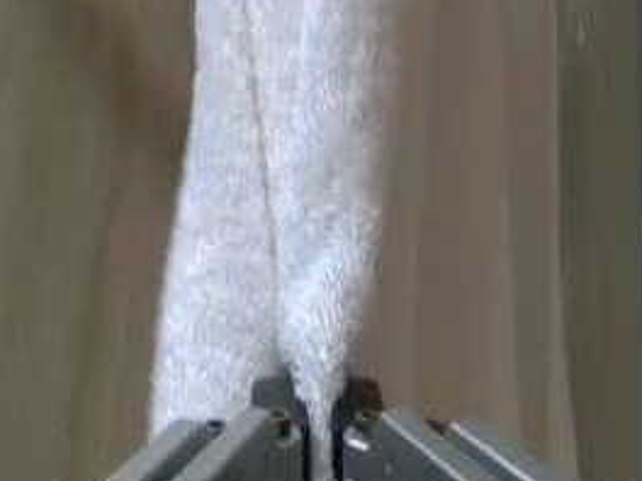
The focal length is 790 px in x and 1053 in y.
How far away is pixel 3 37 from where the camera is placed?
1.112 metres

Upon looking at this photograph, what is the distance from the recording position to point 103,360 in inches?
46.07

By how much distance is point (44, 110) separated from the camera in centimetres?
114.3

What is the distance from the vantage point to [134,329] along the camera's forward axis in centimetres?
120.1

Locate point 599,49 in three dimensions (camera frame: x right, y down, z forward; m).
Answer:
(0.357, -0.186, 1.021)

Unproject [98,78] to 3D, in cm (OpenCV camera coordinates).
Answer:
(-34.4, -19.0, 119.6)

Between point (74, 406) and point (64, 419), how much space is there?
0.060 ft

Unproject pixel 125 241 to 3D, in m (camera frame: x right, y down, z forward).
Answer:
(-0.300, -0.002, 1.204)

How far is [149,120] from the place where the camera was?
1241mm

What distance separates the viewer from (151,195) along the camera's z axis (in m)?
1.233

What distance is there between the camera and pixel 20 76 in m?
1.125

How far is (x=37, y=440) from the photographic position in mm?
1105

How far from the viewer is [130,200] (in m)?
1.213
